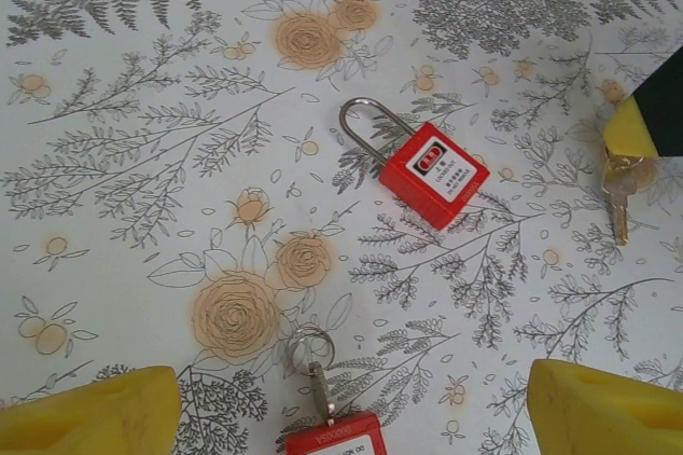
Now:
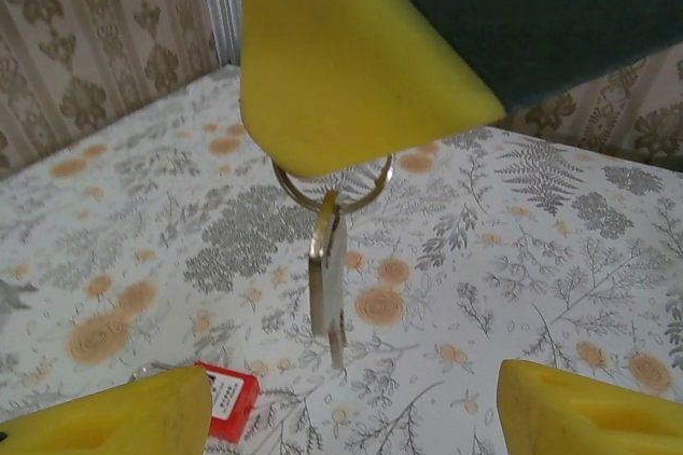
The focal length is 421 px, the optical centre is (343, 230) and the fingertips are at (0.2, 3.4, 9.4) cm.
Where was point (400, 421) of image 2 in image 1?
[613, 295]
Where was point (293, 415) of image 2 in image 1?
[503, 232]
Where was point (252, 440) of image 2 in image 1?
[455, 236]
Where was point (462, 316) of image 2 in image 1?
out of view
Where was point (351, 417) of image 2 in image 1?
[563, 266]
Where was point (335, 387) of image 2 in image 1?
[555, 226]
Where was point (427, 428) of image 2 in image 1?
[639, 317]
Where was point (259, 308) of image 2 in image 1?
[492, 96]
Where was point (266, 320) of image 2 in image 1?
[498, 115]
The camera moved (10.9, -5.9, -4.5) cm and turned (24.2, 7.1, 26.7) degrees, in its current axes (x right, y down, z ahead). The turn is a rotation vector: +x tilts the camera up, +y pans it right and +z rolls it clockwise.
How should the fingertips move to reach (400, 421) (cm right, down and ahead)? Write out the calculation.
Match in image 1: (613, 295)
Lens distortion: small
With the camera's turn undone = (613, 295) rotated by (-24.2, -7.1, -26.7) degrees = (608, 351)
Disparity in x = 608 - 400 = 208 px
Pixels from centre = 608 - 343 = 265 px
Depth = (focal length * move right - pixels from centre * move ahead) / disparity = (421 * 10.9 - 265 * (-4.5)) / 208 = (4588.9 - (-1192.5)) / 208 = 5781.4 / 208 = 27.8 cm
Right of the camera = (x - centre x) * depth / focal length = (400 - 343) * 27.8 / 421 = 3.8 cm
Down from the camera = (y - centre y) * depth / focal length = (421 - 230) * 27.8 / 421 = 12.6 cm
Offset = (right, down, depth) - fingertips = (3.8, 12.6, 27.8) - (0.2, 3.4, 9.4) = (3.6, 9.2, 18.4) cm
Between the fingers? no
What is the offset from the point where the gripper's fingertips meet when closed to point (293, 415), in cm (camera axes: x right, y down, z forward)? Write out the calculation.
Match in image 1: (503, 232)
Lens distortion: small
With the camera's turn undone = (503, 232) rotated by (-24.2, -7.1, -26.7) degrees = (479, 346)
Disparity in x = 479 - 293 = 186 px
Pixels from centre = 479 - 343 = 136 px
Depth = (focal length * move right - pixels from centre * move ahead) / disparity = (421 * 10.9 - 136 * (-4.5)) / 186 = (4588.9 - (-612)) / 186 = 5200.9 / 186 = 28.0 cm
Right of the camera = (x - centre x) * depth / focal length = (293 - 343) * 28.0 / 421 = -3.3 cm
Down from the camera = (y - centre y) * depth / focal length = (415 - 230) * 28.0 / 421 = 12.3 cm
Offset = (right, down, depth) - fingertips = (-3.3, 12.3, 28.0) - (0.2, 3.4, 9.4) = (-3.5, 8.9, 18.6) cm
Between the fingers? no
